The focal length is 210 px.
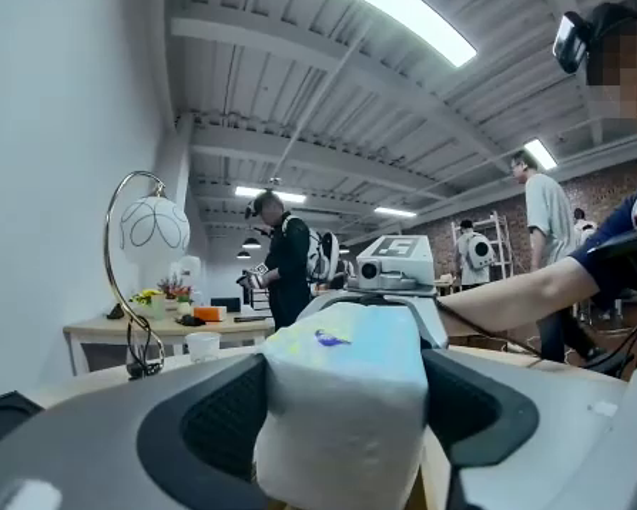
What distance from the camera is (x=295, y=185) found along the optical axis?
4144mm

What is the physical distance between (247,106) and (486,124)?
316.2cm

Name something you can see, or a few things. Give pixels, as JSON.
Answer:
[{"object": "pack", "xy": [345, 419]}]

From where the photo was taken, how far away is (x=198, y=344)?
1.383 feet

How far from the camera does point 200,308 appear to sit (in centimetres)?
107.1

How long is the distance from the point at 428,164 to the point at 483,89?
68.90 inches

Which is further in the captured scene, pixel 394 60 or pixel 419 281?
pixel 394 60

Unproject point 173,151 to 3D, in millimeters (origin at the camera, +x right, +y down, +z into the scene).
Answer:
(-1655, -1155, 2076)

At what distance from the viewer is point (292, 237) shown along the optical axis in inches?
51.01

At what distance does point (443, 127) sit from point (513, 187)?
2.380 meters

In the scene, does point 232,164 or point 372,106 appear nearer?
point 372,106

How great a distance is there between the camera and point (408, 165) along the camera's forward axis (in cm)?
349.2

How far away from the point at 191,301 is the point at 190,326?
545 millimetres

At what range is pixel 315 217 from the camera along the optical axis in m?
4.806

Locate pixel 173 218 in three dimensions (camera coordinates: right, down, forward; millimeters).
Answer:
(-263, -65, 352)

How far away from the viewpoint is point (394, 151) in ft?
10.231

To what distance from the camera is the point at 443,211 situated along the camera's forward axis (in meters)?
4.296

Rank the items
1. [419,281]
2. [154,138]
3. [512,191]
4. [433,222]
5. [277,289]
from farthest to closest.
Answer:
[433,222]
[512,191]
[154,138]
[277,289]
[419,281]
